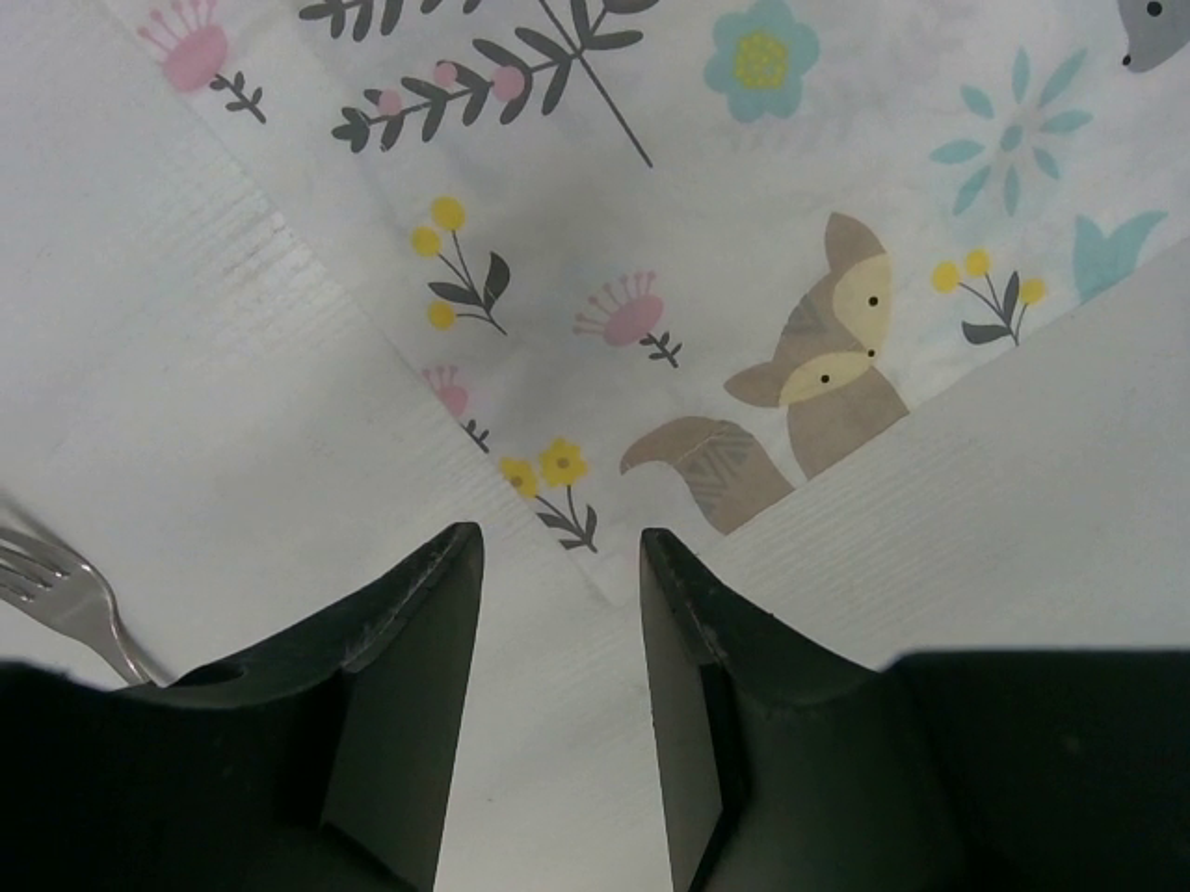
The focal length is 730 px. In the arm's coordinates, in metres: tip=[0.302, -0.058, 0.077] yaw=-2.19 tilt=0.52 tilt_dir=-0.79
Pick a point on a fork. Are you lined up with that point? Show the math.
Fork: pixel (51, 584)
Going straight down, the gripper lands at: (546, 440)
Error right in the image ≈ -0.146 m
Error up in the image ≈ -0.041 m
Image right, in the arm's axes = (cos(yaw), sin(yaw)) = (cos(-2.19), sin(-2.19)) = (-0.580, -0.814)
Image up, in the arm's axes = (-sin(yaw), cos(yaw)) = (0.814, -0.580)
Move = error right · image right + error up · image up = -0.146 · (-0.580, -0.814) + (-0.041) · (0.814, -0.580) = (0.051, 0.143) m
Target = tip + move = (0.302, -0.058) + (0.051, 0.143) = (0.353, 0.085) m
Distance to move = √(0.051² + 0.143²) = 0.152 m
Lined up (within 0.02 m)? 0.152 ≥ 0.02, so no
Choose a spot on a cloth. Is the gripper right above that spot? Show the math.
Cloth: pixel (679, 246)
Going straight down, the gripper lands at: (546, 440)
Error right in the image ≈ 0.035 m
Error up in the image ≈ 0.053 m
Image right, in the arm's axes = (cos(yaw), sin(yaw)) = (cos(-2.19), sin(-2.19)) = (-0.580, -0.814)
Image up, in the arm's axes = (-sin(yaw), cos(yaw)) = (0.814, -0.580)
Move = error right · image right + error up · image up = 0.035 · (-0.580, -0.814) + 0.053 · (0.814, -0.580) = (0.023, -0.059) m
Target = tip + move = (0.302, -0.058) + (0.023, -0.059) = (0.325, -0.117) m
Distance to move = √(0.023² + (-0.059)²) = 0.063 m
Lined up (within 0.02 m)? 0.063 ≥ 0.02, so no
